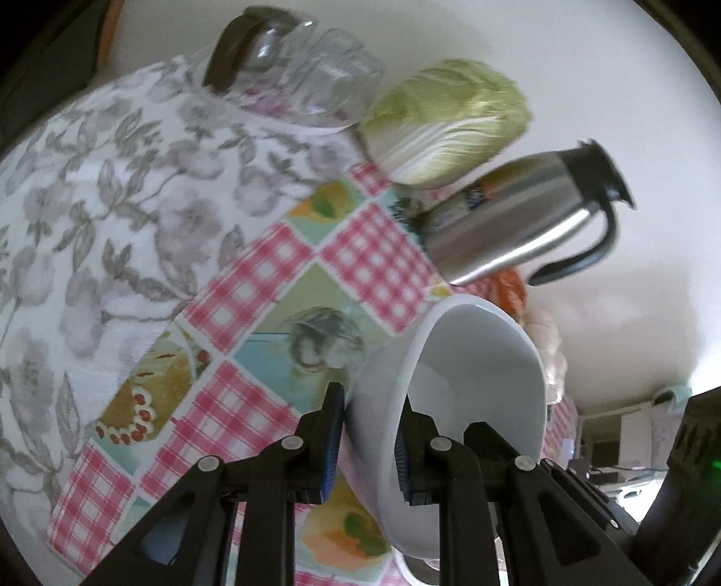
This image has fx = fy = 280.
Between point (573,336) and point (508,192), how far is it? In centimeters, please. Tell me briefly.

Straight-line distance, point (508,192) to point (573,336): 49.1 cm.

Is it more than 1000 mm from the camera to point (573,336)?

No.

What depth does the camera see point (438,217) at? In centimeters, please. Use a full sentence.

The depth of point (438,217) is 32.8 cm.

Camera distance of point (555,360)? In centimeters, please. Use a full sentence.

From the lens, point (555,360) is about 41.1 cm away.

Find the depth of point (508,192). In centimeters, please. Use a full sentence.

Looking through the camera, point (508,192) is about 25.0 cm away.

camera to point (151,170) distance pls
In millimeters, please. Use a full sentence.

In this image, the depth of point (151,170) is roughly 164 mm.

